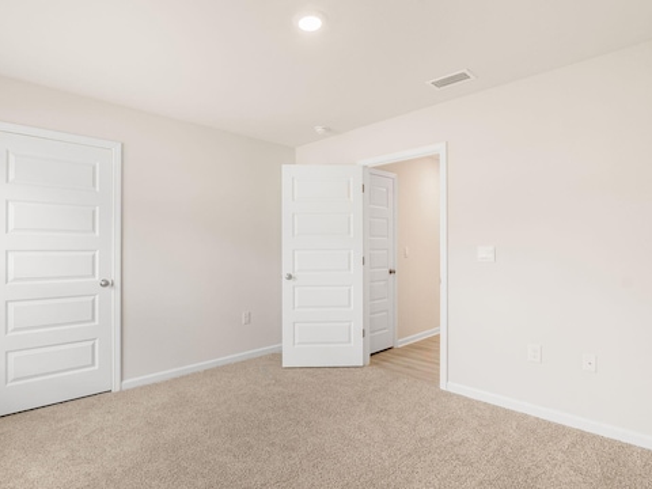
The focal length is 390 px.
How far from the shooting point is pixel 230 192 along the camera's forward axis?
4.08m

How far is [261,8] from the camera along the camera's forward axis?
6.62 feet

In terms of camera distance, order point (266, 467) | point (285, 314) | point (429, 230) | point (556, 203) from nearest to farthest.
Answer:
point (266, 467) < point (556, 203) < point (285, 314) < point (429, 230)

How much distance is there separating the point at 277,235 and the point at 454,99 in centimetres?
233

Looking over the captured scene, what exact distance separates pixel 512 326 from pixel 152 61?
319 centimetres

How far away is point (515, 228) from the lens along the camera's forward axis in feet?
9.90

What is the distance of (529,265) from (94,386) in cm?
354

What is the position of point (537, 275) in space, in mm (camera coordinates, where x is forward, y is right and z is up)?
(2910, 1508, -220)

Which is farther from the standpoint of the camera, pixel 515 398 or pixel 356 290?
pixel 356 290

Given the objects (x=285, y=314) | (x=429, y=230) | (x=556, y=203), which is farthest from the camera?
(x=429, y=230)

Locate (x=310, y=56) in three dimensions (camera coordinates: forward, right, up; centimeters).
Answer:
(253, -11, 123)

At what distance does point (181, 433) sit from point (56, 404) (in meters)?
1.22

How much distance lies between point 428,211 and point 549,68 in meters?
2.76

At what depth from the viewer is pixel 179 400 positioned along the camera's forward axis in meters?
3.04

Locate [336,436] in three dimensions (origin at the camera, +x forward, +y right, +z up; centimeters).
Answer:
(248, 6, -122)

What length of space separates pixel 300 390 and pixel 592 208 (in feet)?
8.29

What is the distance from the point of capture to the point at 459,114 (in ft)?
10.8

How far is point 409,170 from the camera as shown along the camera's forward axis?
5.09 metres

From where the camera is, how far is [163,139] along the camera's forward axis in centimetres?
353

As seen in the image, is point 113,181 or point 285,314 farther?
point 285,314

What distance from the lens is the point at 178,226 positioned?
3644 millimetres

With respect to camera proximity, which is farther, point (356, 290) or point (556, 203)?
point (356, 290)

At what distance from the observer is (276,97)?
3.18 meters
